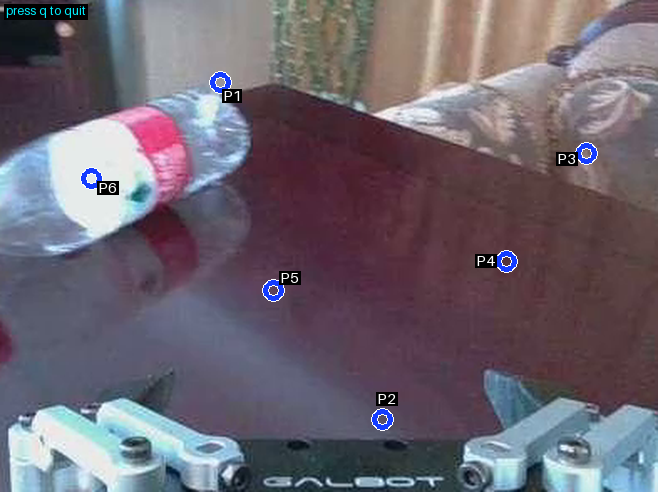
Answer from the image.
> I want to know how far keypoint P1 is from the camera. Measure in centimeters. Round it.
267
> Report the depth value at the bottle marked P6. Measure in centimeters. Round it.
35
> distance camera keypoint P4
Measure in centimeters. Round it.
37
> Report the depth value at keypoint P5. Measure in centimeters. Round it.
34
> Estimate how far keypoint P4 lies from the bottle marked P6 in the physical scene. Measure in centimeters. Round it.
23
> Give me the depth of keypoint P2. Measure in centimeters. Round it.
27
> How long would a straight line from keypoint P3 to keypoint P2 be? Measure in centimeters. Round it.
120
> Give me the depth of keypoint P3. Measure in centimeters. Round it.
133
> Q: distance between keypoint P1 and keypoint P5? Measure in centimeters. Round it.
247
